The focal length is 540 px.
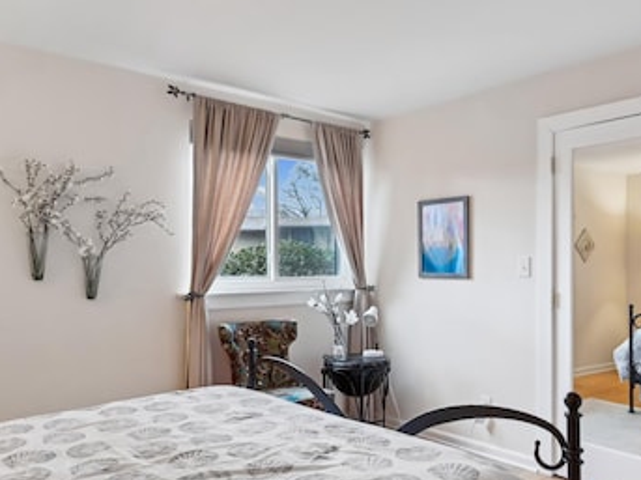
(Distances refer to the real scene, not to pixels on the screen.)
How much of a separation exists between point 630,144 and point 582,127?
31 centimetres

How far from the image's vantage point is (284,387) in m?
3.77

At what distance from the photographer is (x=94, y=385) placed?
3281 mm

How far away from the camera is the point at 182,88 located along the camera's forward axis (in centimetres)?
372

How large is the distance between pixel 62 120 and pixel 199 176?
2.75 ft

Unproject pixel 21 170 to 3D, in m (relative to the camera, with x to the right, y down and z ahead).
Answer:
(-1.64, -0.37, 3.14)

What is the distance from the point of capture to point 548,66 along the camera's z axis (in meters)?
3.33

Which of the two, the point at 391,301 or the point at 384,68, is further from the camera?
the point at 391,301

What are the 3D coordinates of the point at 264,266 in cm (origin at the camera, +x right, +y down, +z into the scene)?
(-42, 21, 418)

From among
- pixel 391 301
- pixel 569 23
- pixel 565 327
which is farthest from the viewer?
pixel 391 301

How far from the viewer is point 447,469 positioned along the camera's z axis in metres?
1.45

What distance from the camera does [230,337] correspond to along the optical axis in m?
3.68

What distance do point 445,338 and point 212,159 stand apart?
2.12m

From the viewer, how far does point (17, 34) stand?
9.91 feet

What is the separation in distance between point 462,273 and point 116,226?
234 cm

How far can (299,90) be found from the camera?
3872mm

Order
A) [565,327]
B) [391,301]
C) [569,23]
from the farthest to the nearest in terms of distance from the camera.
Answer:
[391,301]
[565,327]
[569,23]

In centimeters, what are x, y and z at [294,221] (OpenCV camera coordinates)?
(-20, -14, 435)

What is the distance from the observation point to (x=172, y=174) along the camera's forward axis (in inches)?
144

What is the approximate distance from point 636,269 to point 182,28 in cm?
281

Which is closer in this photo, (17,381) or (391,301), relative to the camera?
(17,381)

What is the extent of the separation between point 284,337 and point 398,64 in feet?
6.58

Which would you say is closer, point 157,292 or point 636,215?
point 636,215
